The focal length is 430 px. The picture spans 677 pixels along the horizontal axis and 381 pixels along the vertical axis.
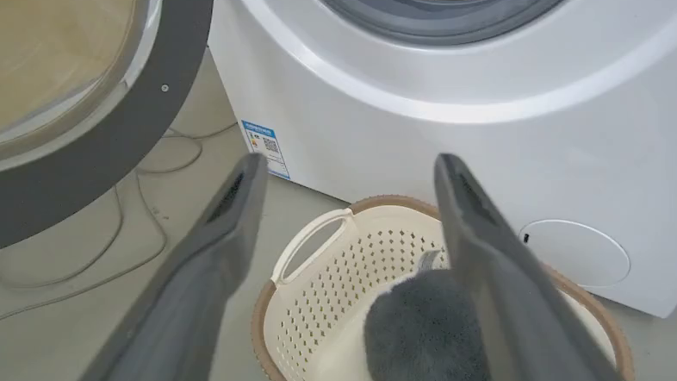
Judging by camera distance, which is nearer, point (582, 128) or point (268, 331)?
point (582, 128)

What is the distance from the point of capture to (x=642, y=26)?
11.65 inches

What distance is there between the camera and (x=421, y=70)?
0.43 meters

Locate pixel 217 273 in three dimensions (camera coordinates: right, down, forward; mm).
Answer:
(-23, 15, 82)

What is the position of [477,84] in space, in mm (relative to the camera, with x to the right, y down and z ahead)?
(138, -105, 406)

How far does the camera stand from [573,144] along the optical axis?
37.8 cm

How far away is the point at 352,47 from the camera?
0.46 meters

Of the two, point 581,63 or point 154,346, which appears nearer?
point 154,346

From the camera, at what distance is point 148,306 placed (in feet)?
0.24

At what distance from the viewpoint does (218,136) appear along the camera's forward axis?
0.89 m

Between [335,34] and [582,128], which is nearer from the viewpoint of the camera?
[582,128]

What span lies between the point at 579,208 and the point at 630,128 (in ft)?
0.36

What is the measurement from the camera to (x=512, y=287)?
0.07 metres

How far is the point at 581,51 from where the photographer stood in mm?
333

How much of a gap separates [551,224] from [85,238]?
0.72m

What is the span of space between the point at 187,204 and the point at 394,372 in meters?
0.49

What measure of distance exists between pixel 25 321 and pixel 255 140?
16.88 inches

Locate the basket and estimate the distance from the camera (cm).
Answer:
[310, 318], 50.0 cm
